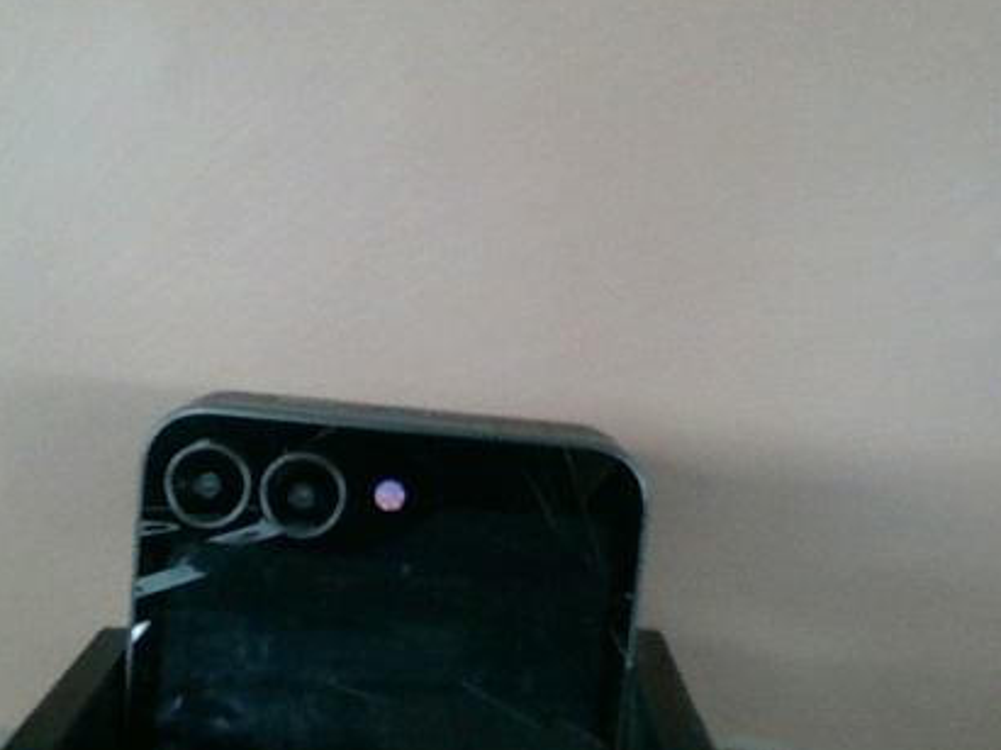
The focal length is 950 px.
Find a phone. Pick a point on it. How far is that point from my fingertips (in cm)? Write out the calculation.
Where the fingertips would meet: at (387, 665), depth ≈ 16.4 cm
Phone: at (381, 636), depth ≈ 13.9 cm
Ahead = object depth - fingertip depth = 13.9 - 16.4 = -2.5 cm
Right of the fingertips ≈ 0.1 cm
Down from the fingertips ≈ -1.3 cm
Total distance = sqrt(ahead^2 + right^2 + down^2) = sqrt((-2.5)^2 + 0.1^2 + (-1.3)^2) = 2.8 cm
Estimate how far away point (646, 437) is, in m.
0.210
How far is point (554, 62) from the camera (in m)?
0.208
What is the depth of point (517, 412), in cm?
20.9
